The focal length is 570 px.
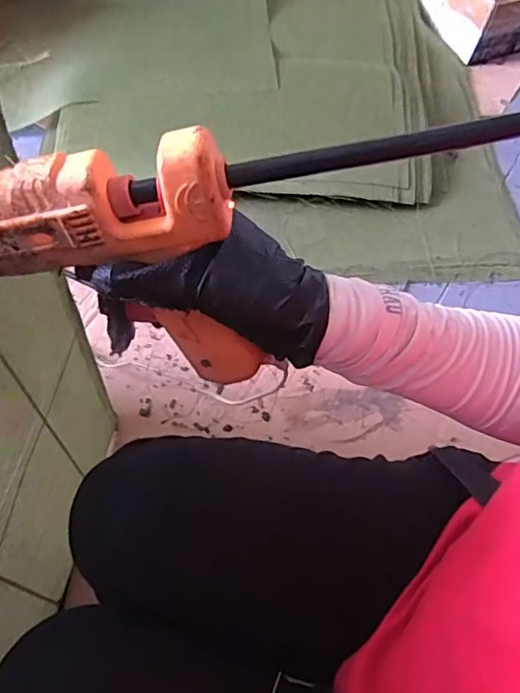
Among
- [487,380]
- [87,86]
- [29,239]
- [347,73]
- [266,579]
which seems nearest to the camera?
[29,239]

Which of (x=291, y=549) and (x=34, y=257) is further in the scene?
(x=291, y=549)

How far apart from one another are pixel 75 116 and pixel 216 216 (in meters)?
0.957

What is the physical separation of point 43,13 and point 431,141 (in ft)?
4.487

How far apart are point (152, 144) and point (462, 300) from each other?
2.086 feet

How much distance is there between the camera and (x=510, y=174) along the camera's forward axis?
1.162 m

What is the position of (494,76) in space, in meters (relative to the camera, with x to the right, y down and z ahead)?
(0.504, -0.589, 1.297)

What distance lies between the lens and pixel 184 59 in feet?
3.601

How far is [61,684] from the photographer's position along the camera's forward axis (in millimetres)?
332

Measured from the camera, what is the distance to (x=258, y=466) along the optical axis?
17.64 inches

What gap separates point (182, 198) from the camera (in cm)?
25.9

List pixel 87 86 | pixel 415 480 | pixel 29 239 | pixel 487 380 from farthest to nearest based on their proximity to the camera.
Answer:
pixel 87 86, pixel 415 480, pixel 487 380, pixel 29 239

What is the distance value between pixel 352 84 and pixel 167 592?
1.062 m

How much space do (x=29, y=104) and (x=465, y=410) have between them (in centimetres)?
108.8

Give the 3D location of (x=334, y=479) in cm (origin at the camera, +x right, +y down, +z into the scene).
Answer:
(5.6, 10.6, 45.7)

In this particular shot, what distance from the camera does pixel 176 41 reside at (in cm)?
111.7

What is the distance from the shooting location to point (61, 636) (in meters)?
0.350

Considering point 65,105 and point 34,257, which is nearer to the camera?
point 34,257

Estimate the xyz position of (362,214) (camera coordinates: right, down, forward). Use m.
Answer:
(0.179, -0.238, 1.054)

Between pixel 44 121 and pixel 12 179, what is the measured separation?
38.97 inches

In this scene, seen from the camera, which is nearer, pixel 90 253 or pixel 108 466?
pixel 90 253

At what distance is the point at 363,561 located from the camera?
0.438 metres

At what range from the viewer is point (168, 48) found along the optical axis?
3.623 ft
